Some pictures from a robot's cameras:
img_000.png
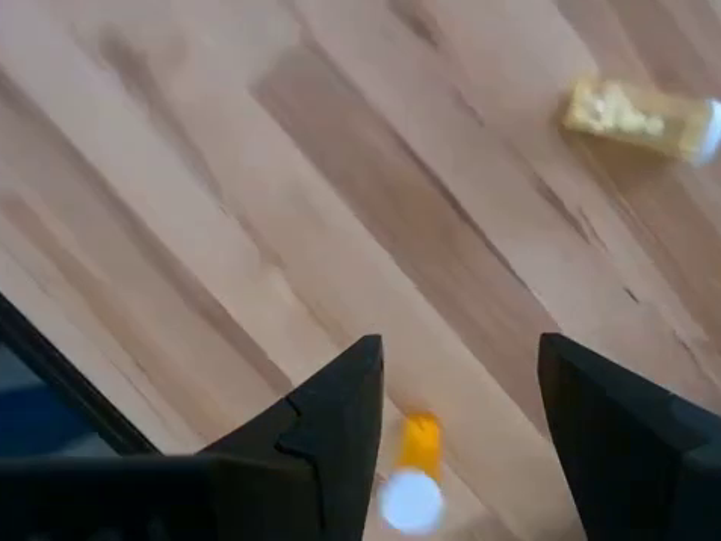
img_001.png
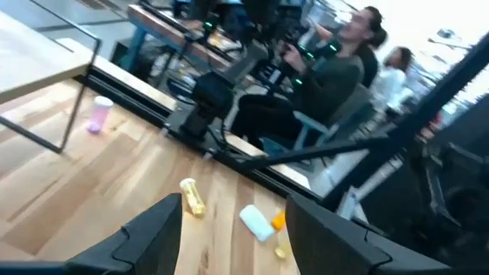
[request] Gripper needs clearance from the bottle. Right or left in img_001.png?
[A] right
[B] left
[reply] [A]
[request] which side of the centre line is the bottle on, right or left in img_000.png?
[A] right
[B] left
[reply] [A]
